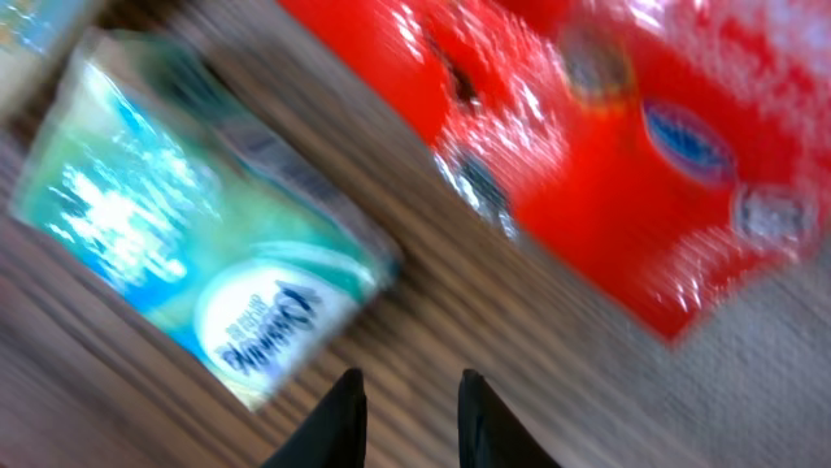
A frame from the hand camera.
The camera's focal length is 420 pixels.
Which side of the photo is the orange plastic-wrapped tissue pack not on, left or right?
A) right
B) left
B

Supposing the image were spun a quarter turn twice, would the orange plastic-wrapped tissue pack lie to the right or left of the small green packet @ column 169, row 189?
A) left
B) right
A

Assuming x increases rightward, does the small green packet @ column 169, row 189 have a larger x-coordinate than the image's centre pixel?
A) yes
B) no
B

